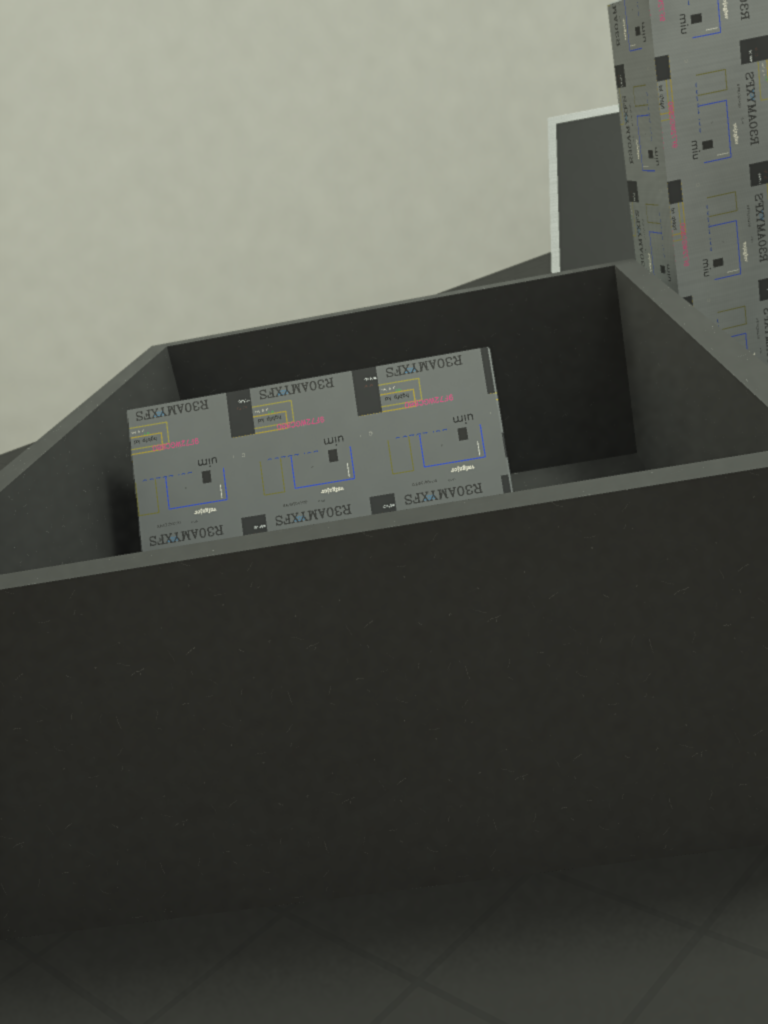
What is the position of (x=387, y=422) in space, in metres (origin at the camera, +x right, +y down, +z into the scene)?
(0.002, -0.041, 0.524)

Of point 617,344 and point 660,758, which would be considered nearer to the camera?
point 660,758

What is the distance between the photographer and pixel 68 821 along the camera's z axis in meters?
0.35

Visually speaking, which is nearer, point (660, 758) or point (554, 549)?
point (554, 549)

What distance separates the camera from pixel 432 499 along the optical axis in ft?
1.69

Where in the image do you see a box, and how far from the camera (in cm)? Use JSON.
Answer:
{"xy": [318, 450], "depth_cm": 52.6}

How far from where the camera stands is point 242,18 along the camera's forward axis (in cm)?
315.7

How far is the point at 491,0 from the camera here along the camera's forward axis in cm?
387.8

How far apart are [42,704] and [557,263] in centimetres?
98.2

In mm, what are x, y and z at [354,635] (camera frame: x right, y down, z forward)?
(-8, 36, 325)

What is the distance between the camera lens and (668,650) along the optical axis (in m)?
0.32

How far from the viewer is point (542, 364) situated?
0.69 metres

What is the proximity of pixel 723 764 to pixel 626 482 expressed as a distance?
92 mm

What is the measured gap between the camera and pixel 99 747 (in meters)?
0.34

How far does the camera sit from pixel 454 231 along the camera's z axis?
386.5cm

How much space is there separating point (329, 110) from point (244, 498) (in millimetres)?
3131

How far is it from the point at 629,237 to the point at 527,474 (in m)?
0.58

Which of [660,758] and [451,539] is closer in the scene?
[451,539]
